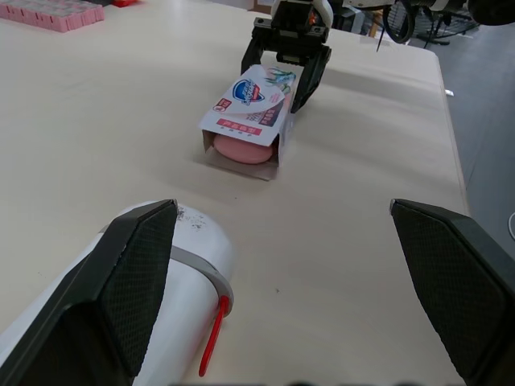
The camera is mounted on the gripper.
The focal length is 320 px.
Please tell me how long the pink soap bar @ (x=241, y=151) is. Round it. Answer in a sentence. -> The estimate for the length of the pink soap bar @ (x=241, y=151) is 4 cm.
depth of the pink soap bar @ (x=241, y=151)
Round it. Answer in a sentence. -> From the viewpoint of this photo, the pink soap bar @ (x=241, y=151) is 24 cm away.
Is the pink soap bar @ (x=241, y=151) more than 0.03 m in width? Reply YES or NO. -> NO
